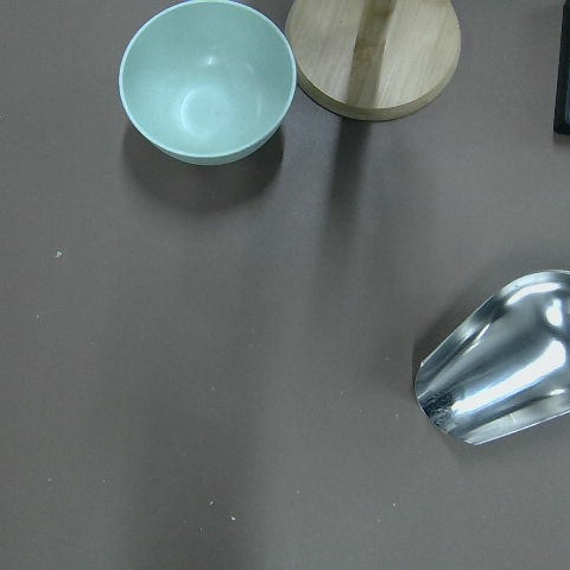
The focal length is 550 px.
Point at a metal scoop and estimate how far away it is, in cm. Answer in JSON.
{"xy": [539, 350], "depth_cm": 39.7}
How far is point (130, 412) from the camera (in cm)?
42.1
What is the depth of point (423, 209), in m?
0.448
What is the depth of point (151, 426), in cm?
41.9
